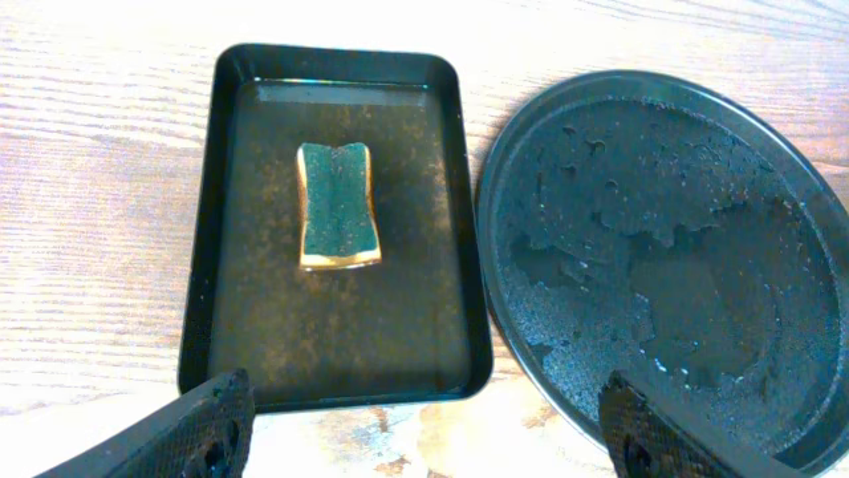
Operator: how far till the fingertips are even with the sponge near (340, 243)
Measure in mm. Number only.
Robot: 194
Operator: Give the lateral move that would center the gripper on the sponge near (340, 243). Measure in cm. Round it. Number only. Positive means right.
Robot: -6
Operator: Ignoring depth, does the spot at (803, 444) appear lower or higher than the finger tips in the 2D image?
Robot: lower
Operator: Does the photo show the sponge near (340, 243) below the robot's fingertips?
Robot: no
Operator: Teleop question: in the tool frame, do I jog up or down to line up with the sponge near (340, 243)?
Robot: down
